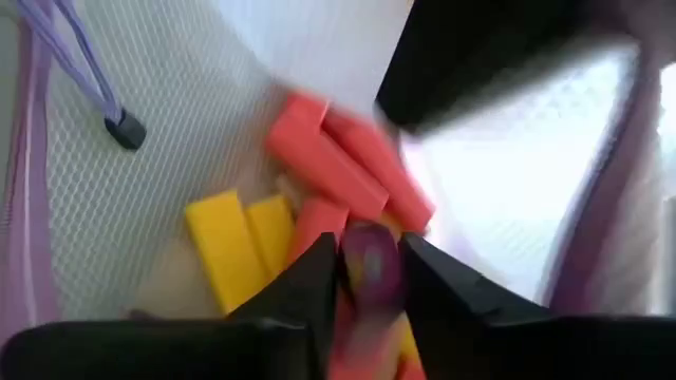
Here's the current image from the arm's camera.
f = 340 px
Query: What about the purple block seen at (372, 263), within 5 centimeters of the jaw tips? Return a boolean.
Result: True
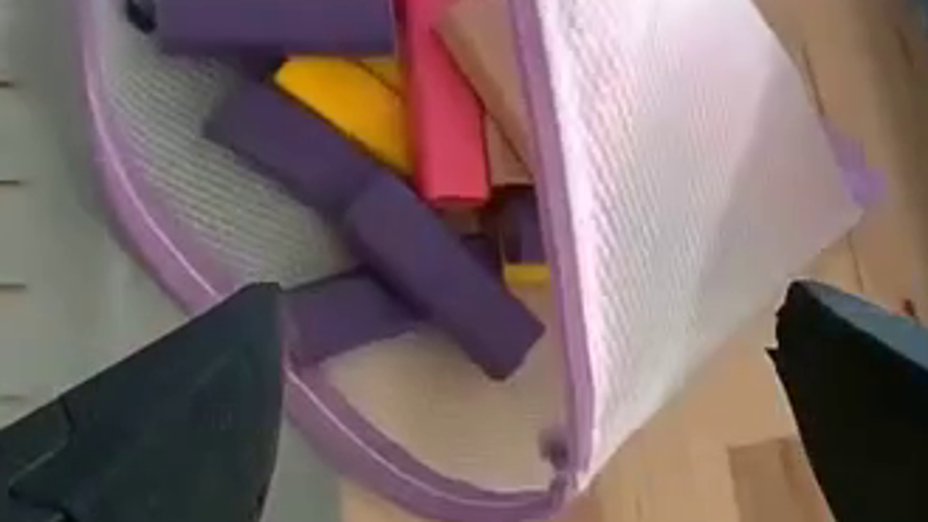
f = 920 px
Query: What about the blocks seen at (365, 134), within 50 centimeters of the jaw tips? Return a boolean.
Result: True
